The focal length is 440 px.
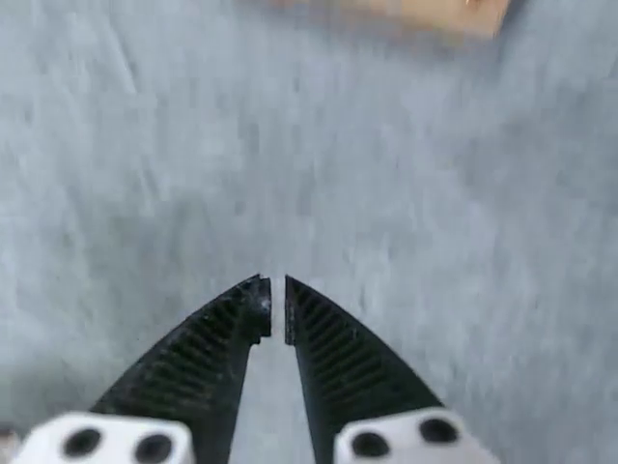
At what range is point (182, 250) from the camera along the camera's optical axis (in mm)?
258

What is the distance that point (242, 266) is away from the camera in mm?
259

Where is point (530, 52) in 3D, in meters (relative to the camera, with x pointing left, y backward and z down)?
(-0.116, -0.226, -0.088)

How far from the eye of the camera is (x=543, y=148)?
23.7 cm

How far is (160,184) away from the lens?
249 millimetres

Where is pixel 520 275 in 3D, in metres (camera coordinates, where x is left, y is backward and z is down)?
(-0.126, -0.255, 0.029)

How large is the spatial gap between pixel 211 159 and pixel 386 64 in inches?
4.20

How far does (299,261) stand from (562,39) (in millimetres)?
180

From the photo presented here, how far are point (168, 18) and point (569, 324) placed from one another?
0.927ft

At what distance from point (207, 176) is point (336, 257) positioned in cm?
8.7

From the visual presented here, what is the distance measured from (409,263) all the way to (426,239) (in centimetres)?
1.7

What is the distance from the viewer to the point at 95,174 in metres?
0.249

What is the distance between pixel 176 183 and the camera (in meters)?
0.248

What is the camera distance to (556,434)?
0.281 m

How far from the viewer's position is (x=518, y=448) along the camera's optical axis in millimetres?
284

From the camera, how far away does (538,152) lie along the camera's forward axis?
0.237 m

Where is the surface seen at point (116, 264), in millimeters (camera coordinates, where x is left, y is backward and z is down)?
(111, -262, 24)

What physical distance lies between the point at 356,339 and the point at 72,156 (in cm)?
21.0
